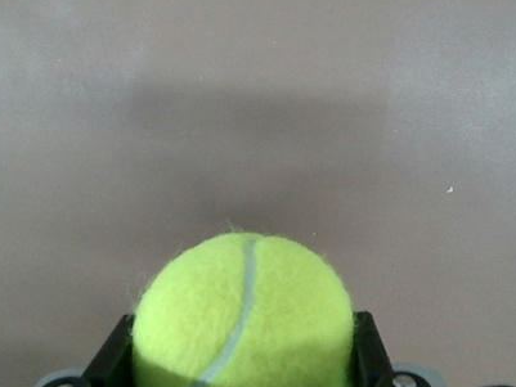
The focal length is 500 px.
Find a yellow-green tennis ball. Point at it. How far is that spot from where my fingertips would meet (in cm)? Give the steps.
Where the fingertips would meet: pixel (247, 333), depth ≈ 16.4 cm
Yellow-green tennis ball: pixel (243, 324), depth ≈ 12.8 cm
Ahead = object depth − fingertip depth = 12.8 − 16.4 = -3.6 cm
Right of the fingertips ≈ 0.2 cm
Down from the fingertips ≈ -1.5 cm
Distance = √(ahead² + right² + down²) = √((-3.6)² + 0.2² + (-1.5)²) = 3.9 cm
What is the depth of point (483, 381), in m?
0.371
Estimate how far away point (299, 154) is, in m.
0.389
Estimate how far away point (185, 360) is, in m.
0.126
